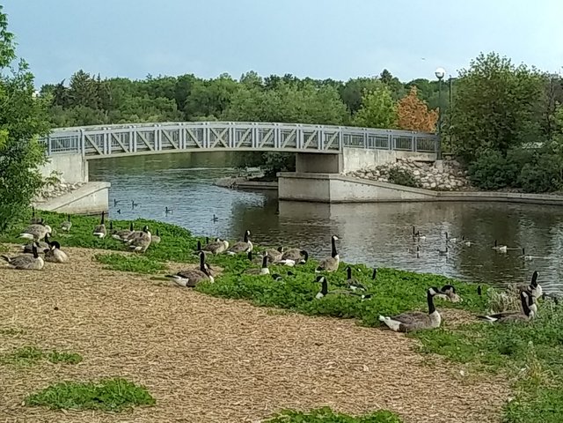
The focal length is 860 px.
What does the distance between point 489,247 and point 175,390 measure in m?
28.1

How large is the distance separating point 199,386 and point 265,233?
102ft

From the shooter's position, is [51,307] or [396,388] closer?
[396,388]

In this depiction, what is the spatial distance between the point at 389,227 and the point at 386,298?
27385 mm

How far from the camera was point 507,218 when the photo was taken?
45688 millimetres

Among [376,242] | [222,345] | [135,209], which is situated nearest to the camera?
[222,345]

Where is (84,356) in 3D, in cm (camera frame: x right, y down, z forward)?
(-235, 173, 1027)

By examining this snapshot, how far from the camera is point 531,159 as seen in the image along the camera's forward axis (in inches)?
2238

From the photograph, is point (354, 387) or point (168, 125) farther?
point (168, 125)

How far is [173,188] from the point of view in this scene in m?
61.5

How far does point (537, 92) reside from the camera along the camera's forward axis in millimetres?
60594

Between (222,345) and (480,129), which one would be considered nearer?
(222,345)

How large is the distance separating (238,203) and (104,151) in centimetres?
913

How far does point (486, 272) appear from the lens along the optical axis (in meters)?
29.5

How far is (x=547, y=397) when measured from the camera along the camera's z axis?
914 centimetres

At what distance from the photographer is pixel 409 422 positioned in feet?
27.3

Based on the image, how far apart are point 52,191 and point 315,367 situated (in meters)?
35.4

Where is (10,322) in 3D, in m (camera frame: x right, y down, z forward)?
(-3.74, 1.53, 11.84)

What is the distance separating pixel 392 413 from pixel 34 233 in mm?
16022

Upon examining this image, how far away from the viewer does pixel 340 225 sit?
143 feet

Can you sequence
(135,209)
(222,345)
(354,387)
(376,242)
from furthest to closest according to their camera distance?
(135,209) → (376,242) → (222,345) → (354,387)

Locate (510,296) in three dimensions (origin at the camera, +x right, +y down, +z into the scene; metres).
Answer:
(4.38, 1.62, 16.42)

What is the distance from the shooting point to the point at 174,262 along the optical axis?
20.8 meters
